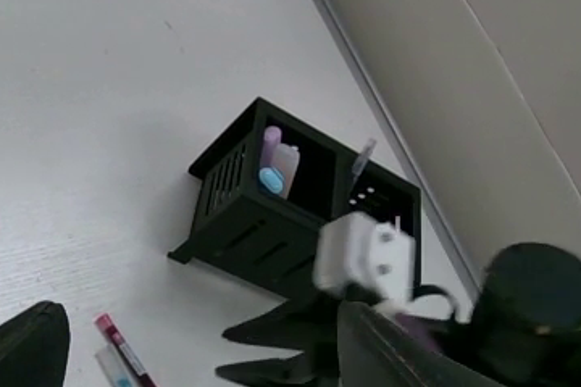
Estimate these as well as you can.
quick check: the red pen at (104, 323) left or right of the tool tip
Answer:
left
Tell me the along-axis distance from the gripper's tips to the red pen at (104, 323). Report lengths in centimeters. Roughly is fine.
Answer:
19
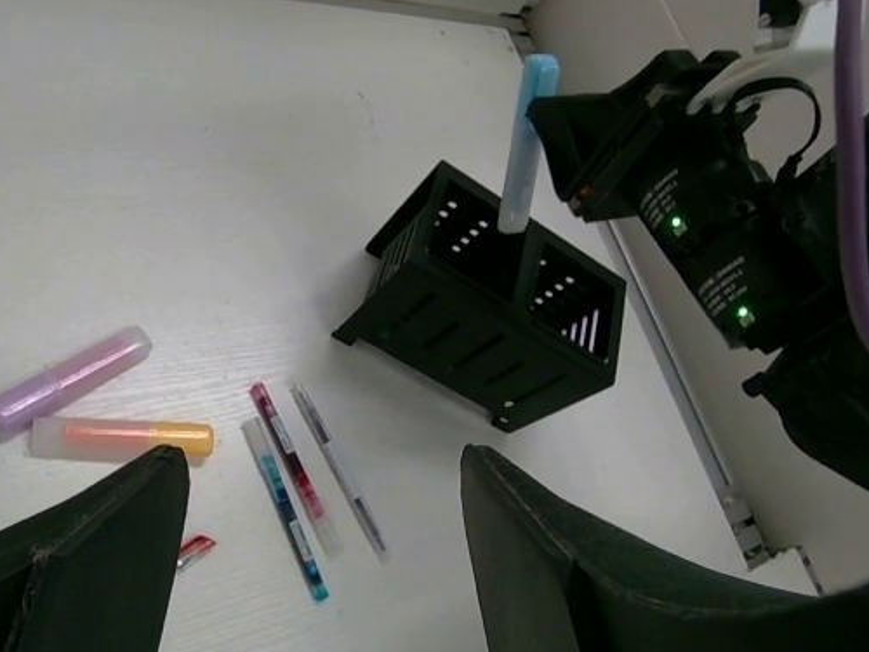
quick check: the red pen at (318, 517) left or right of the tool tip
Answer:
left
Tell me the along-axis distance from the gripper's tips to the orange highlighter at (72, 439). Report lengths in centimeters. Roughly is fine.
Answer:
17
